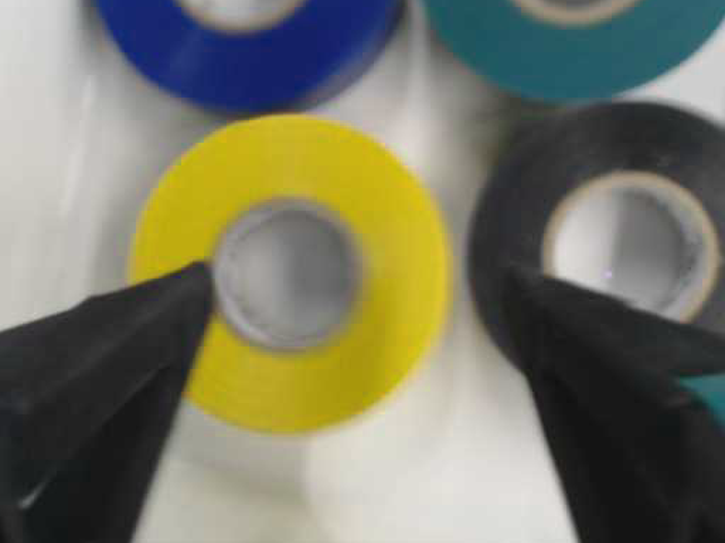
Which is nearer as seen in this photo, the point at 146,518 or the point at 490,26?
the point at 490,26

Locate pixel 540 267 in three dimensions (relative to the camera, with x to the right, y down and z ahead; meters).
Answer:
(0.038, -0.001, 0.196)

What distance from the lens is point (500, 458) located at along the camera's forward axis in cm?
21.8

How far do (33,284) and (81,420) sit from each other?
0.115 meters

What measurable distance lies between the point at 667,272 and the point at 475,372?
0.050 metres

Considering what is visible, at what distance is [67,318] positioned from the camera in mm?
129

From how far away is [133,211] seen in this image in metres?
0.227

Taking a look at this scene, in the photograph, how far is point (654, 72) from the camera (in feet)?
0.634

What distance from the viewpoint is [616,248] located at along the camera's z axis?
212mm

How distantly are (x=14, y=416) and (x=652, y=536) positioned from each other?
0.085 meters

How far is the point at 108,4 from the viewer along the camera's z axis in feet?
0.686

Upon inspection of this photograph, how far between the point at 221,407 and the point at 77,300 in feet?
0.179

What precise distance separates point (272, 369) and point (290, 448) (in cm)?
2.9

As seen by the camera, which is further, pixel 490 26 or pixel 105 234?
pixel 105 234

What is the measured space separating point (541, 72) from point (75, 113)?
116 mm

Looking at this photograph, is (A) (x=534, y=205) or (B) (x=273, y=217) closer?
(A) (x=534, y=205)

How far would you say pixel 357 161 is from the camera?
0.654 feet

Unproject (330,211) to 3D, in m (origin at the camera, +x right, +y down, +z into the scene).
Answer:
(-0.007, -0.014, 0.202)

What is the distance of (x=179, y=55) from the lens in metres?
0.206

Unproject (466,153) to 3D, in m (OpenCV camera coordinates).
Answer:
(0.025, -0.028, 0.217)

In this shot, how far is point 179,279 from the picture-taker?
0.532ft
